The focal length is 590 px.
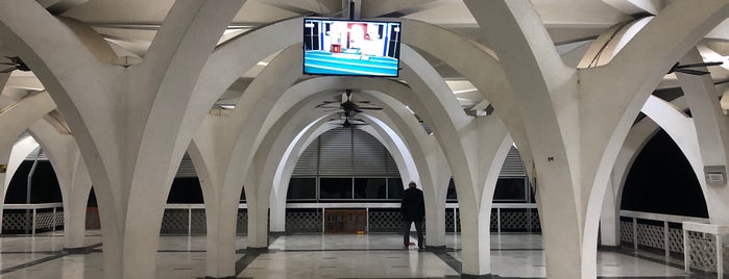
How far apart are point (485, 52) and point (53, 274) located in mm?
8115

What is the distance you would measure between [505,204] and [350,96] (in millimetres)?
7439

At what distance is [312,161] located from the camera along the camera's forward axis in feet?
70.2

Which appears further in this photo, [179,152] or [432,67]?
[432,67]

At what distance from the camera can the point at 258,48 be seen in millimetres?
7387

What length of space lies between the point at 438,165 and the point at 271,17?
810 centimetres

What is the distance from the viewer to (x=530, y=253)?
13062 mm

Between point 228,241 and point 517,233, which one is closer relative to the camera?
point 228,241

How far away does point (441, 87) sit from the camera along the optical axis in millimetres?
9930

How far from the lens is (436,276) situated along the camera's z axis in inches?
387

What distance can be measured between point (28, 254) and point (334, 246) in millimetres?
6840

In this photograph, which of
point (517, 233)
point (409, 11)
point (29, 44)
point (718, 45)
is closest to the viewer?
point (29, 44)

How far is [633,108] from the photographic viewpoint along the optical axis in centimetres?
532

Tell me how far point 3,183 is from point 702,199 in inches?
643

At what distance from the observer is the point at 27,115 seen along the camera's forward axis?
35.4 feet

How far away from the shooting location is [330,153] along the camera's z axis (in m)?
21.5

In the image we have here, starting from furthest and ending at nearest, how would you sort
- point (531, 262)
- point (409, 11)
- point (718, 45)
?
point (531, 262) → point (718, 45) → point (409, 11)

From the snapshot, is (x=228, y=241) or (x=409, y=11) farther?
(x=228, y=241)

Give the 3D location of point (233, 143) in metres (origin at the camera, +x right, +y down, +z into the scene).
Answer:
(-2.11, 0.06, 9.41)

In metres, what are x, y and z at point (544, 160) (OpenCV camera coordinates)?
(1.75, 0.21, 5.69)

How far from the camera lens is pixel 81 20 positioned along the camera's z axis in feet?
22.9

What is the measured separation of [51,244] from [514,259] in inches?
454

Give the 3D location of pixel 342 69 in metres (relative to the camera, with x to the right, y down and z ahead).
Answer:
(-0.24, -0.77, 6.38)
